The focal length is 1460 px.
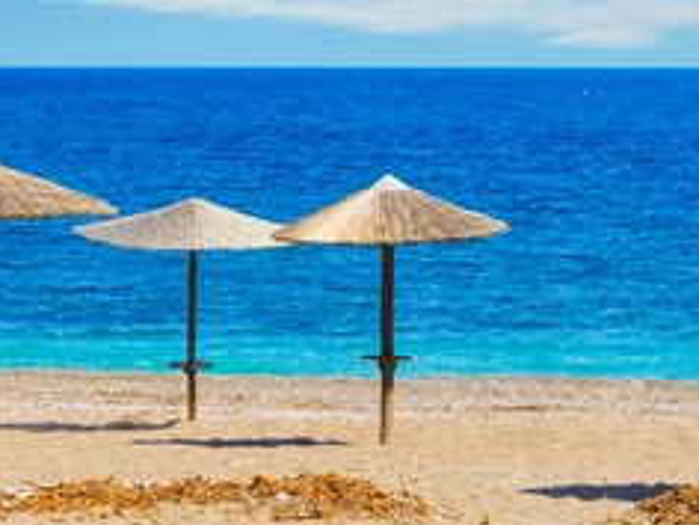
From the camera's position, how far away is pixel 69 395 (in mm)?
21922

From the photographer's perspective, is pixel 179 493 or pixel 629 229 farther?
pixel 629 229

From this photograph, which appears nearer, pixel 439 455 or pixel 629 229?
pixel 439 455

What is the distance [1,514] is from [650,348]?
58.4 feet

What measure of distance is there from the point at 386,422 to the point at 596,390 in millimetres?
7038

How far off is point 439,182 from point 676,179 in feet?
36.0

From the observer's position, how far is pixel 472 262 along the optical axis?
38564 mm

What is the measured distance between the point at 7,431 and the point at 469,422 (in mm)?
5956

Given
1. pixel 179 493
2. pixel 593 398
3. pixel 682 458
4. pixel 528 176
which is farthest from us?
pixel 528 176

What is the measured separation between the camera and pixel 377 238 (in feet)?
51.0

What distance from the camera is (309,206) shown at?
190 feet

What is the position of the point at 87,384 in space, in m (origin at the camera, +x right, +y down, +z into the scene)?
(-4.11, 1.89, 23.17)

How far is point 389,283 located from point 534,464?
2697mm

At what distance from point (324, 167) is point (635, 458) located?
198 feet

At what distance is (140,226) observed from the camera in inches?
731

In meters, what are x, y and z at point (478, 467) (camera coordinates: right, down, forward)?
(1.36, 2.14, 15.59)

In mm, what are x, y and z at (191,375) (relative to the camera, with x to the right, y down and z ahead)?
(-2014, 1424, 18788)

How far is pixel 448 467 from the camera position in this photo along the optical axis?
51.1ft

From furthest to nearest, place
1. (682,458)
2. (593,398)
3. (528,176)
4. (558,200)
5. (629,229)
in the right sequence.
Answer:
(528,176) > (558,200) > (629,229) > (593,398) > (682,458)

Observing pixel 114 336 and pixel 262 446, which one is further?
pixel 114 336

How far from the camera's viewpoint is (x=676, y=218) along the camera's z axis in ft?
162

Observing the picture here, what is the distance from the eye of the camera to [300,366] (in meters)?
26.6

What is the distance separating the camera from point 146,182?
6927 centimetres
